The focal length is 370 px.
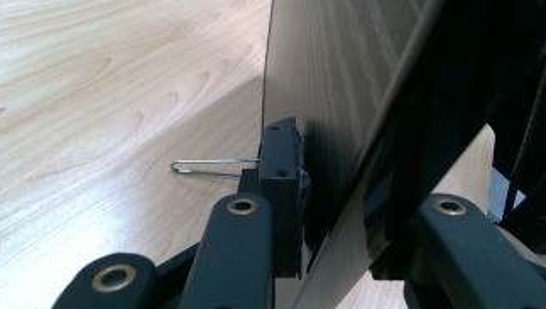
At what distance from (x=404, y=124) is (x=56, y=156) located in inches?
10.66

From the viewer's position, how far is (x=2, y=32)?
0.302m

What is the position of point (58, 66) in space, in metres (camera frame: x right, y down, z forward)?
(-0.177, -0.073, 0.306)

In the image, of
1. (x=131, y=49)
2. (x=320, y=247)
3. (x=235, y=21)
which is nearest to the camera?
(x=320, y=247)

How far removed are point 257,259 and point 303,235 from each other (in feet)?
0.119

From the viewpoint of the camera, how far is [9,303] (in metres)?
0.206

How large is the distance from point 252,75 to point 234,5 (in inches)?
4.85

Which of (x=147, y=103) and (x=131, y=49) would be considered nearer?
(x=147, y=103)

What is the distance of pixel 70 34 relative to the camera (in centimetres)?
33.0

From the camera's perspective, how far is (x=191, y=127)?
32.7 cm

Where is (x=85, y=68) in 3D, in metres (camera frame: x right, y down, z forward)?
(-0.160, -0.074, 0.316)

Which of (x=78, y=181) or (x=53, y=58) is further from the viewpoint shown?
(x=53, y=58)

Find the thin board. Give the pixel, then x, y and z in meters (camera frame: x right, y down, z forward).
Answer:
(333, 70), at (0.014, -0.019, 0.084)

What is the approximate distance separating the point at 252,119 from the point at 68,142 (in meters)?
0.161

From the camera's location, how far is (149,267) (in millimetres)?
63

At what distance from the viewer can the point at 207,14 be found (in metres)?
0.432

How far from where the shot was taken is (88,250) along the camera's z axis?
0.778 ft

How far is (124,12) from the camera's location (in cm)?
37.5
